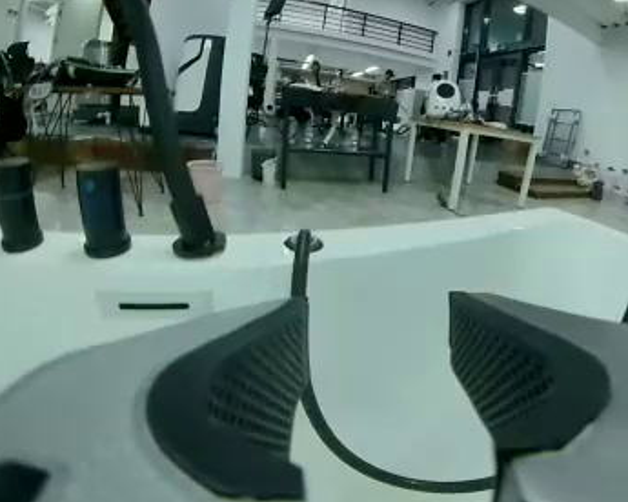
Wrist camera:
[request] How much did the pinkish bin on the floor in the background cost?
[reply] I can't tell what the bin cost just from looking at it.
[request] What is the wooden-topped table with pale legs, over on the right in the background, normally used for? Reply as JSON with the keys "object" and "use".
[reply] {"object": "table", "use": "putting things on or working at"}
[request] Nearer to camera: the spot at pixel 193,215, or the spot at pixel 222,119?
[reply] the spot at pixel 193,215
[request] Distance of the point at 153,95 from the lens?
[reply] 0.22 metres
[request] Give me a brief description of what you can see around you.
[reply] My two gripper fingers, grey with black ribbed pads, are open over a glossy white basin-like surface with a dark hose or cable running down into it. Black cylindrical fittings stand along its far edge. Beyond it is a large, bright room with white walls, tables, assorted equipment and a railing higher up.
